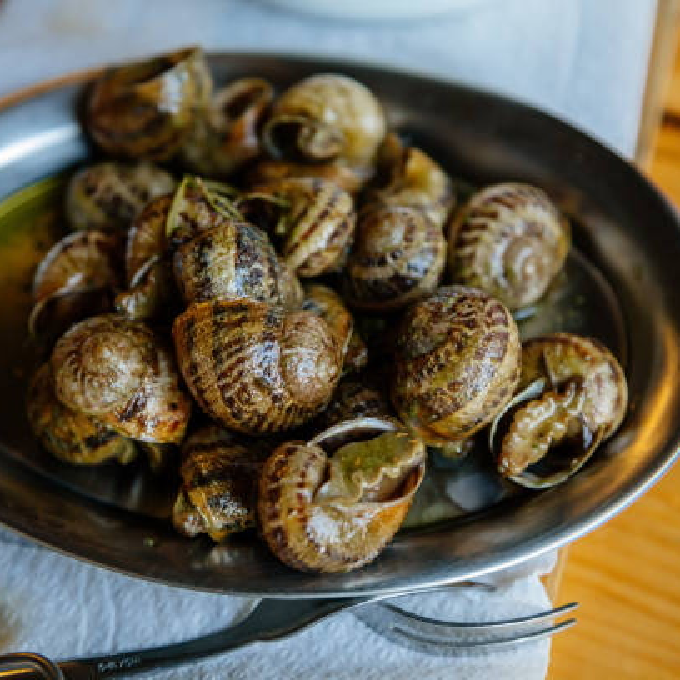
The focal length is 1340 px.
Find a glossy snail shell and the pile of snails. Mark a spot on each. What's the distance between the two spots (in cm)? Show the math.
Glossy snail shell: pixel (255, 364), depth ≈ 27.5 cm
Pile of snails: pixel (297, 314), depth ≈ 28.0 cm
Difference across the image ≈ 1.4 cm
Depth difference = 28.0 - 27.5 = 0.5 cm
Distance = √(difference across the image² + depth difference²) = √(1.4² + 0.5²) = 1.5 cm
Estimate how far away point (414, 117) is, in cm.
36.2
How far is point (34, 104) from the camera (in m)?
0.37
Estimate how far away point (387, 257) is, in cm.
29.8
